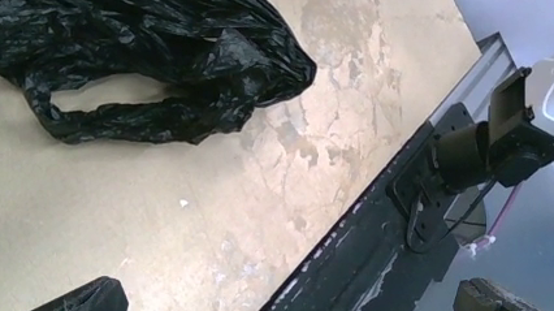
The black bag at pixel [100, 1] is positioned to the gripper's left.
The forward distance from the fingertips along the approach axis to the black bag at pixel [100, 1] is 20.8 cm.
